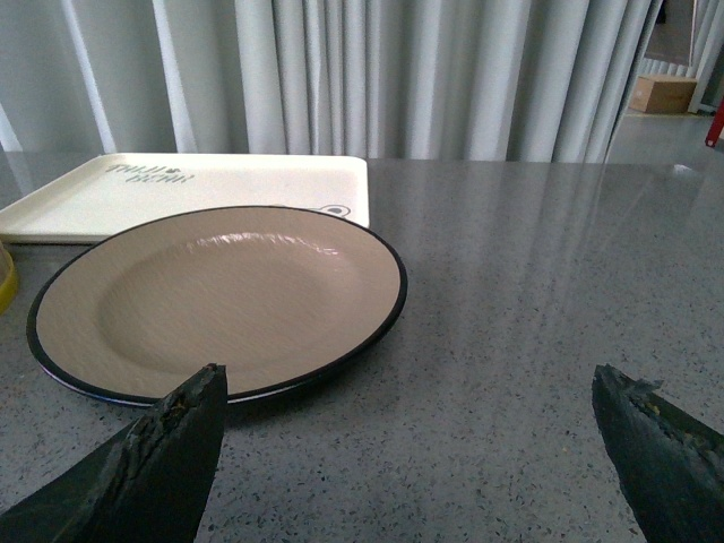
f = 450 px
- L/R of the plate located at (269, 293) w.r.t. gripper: left
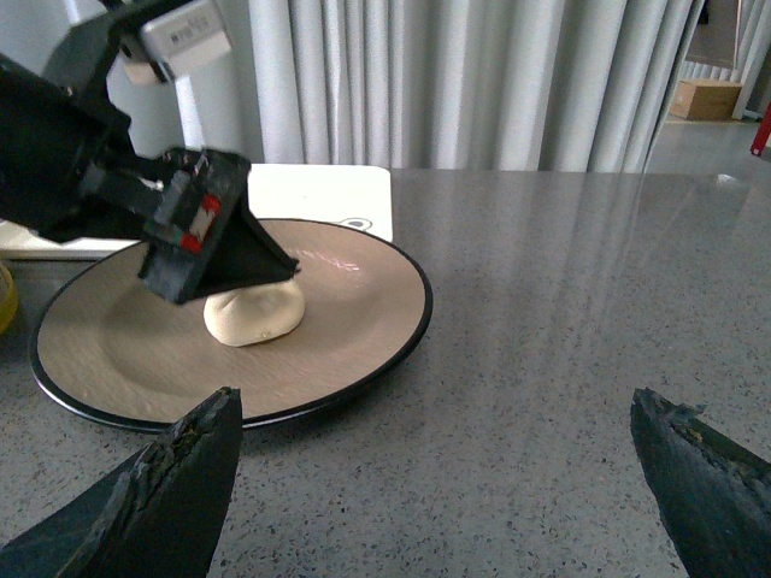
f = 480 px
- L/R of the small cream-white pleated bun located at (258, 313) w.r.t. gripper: left
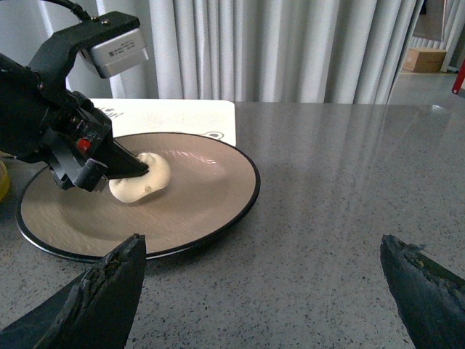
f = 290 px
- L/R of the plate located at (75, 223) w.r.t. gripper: left
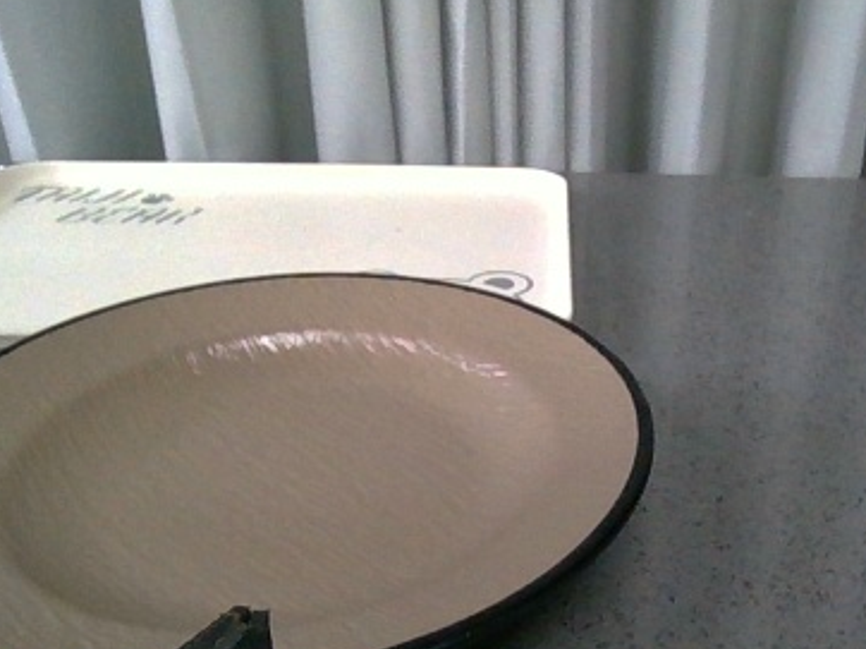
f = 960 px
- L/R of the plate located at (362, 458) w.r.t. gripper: left
